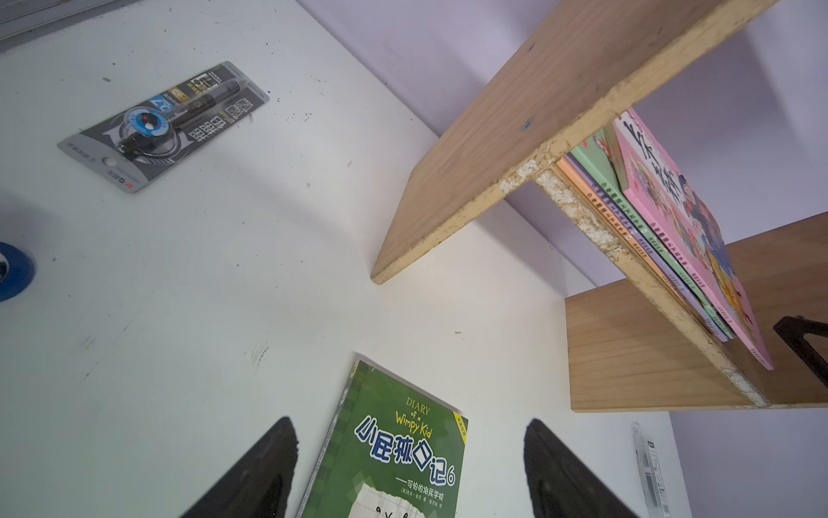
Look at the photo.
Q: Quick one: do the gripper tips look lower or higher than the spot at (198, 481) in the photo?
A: higher
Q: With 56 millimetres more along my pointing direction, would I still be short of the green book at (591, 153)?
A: yep
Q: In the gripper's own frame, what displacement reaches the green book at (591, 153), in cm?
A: right 11.1; up 6.5; forward 12.5
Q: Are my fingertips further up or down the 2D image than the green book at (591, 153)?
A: down
